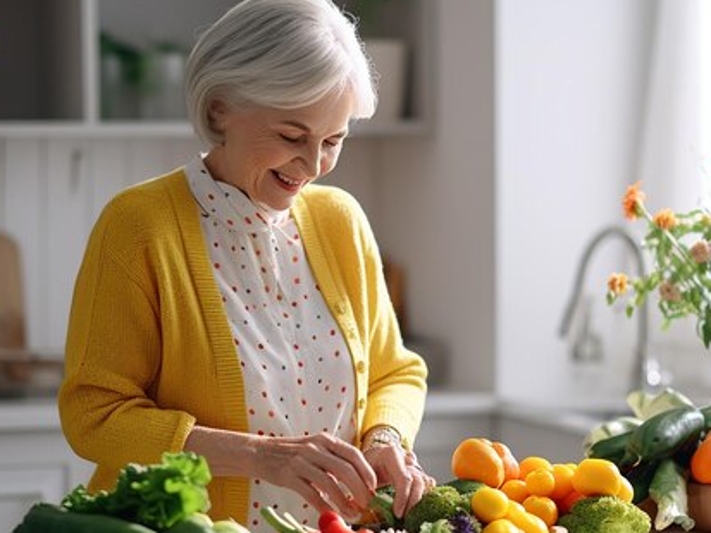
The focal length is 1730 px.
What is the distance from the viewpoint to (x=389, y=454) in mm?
2290

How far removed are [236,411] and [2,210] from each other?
6.75ft

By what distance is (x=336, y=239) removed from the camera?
2.61 metres

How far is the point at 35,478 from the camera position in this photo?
3842 mm

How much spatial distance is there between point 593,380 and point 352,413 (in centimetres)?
169

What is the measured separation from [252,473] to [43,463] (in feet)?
5.54

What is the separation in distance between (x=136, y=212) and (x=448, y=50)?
6.21 ft

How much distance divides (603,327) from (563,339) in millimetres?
112

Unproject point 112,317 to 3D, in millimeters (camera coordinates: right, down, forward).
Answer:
(-334, 70, 2370)

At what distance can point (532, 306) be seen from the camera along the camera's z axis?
13.4ft

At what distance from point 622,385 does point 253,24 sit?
2127mm

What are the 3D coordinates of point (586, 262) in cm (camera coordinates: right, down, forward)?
(52, -1, 392)

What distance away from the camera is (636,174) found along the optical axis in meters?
4.15

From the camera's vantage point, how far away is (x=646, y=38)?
163 inches

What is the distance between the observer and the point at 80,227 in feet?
14.4

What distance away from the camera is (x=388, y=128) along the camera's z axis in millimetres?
4232

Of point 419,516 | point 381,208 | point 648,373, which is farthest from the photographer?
point 381,208

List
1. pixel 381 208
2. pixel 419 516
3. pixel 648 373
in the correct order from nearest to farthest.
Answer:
pixel 419 516, pixel 648 373, pixel 381 208

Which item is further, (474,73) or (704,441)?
(474,73)

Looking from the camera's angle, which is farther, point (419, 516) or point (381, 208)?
point (381, 208)

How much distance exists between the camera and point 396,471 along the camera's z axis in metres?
2.27

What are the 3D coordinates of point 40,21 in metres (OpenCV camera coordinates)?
(-0.80, -0.63, 4.41)

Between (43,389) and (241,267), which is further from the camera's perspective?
(43,389)
